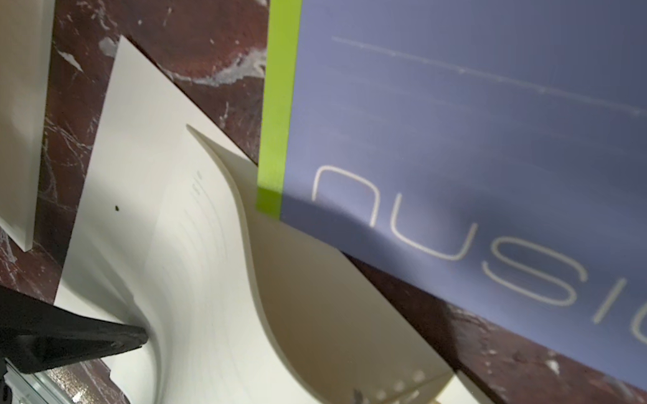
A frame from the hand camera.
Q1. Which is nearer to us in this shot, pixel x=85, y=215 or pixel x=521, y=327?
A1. pixel x=521, y=327

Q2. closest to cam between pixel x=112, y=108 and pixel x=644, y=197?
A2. pixel x=644, y=197

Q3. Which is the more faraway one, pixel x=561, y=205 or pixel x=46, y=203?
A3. pixel x=46, y=203

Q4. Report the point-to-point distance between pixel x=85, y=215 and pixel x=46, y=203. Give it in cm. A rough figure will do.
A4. approx. 4 centimetres

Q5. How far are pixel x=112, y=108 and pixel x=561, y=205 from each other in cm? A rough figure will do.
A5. approx. 15 centimetres

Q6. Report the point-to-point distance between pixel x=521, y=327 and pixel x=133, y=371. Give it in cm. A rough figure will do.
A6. approx. 22 centimetres

